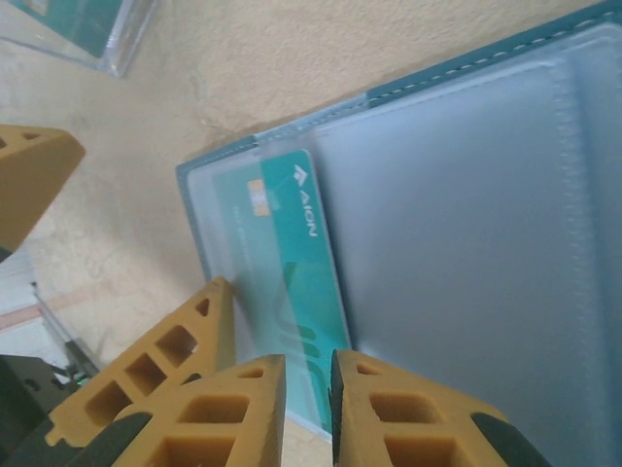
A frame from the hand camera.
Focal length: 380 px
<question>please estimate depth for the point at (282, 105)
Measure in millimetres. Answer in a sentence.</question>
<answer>The camera is 113 millimeters from the point at (282, 105).</answer>
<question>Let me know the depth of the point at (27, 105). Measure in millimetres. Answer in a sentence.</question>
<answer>Its depth is about 337 millimeters.</answer>
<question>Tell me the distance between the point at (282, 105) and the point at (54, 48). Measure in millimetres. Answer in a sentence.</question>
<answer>It comes to 127 millimeters.</answer>
